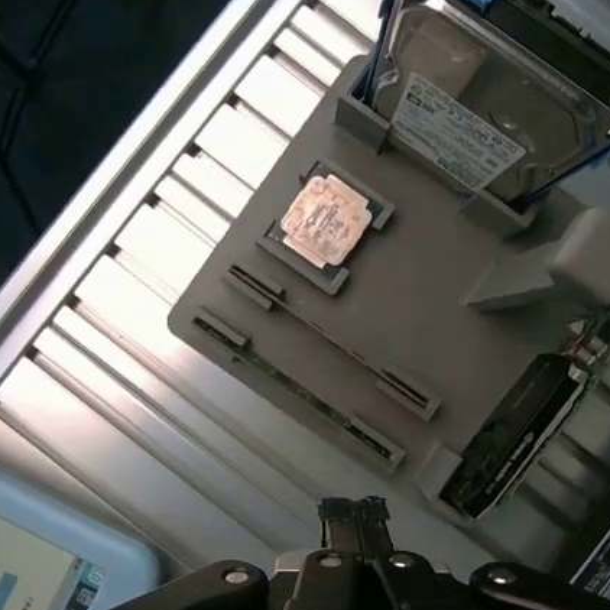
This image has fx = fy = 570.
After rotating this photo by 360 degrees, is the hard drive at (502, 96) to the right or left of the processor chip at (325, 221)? right
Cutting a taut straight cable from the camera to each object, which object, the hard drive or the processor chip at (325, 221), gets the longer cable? the processor chip
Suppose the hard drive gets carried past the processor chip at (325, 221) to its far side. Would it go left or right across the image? left
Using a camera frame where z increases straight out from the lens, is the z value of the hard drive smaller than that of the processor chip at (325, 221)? yes
